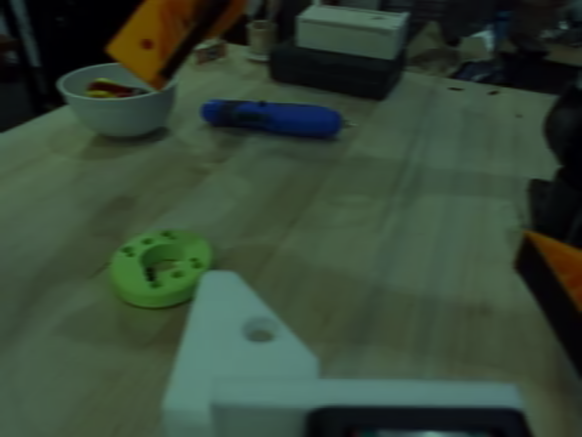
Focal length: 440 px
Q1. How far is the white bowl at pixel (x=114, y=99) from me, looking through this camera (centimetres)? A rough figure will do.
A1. 56 centimetres

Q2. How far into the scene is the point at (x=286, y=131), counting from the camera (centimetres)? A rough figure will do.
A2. 64 centimetres

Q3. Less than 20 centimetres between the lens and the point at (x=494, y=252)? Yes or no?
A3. no

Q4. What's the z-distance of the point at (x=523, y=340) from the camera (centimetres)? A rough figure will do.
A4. 35 centimetres

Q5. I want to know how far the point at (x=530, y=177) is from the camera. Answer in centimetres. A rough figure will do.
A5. 57 centimetres

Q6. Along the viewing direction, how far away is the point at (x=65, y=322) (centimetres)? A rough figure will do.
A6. 36 centimetres

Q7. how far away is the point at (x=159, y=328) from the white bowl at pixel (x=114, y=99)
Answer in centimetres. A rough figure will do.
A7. 33 centimetres

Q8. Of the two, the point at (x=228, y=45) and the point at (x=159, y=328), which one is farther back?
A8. the point at (x=228, y=45)

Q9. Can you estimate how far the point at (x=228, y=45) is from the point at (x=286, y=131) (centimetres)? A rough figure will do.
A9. 51 centimetres

